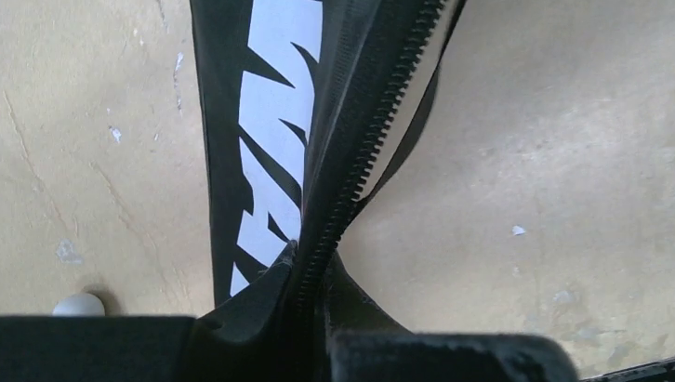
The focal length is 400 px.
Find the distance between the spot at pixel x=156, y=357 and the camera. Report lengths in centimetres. 3.2 cm
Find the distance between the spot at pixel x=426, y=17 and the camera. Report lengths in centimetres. 7.2 cm
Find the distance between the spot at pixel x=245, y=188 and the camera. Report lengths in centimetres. 19.9 cm
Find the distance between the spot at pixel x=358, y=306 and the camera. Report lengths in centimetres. 9.1 cm
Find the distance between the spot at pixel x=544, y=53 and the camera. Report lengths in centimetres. 16.9 cm
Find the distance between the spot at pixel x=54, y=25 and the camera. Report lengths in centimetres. 19.3 cm
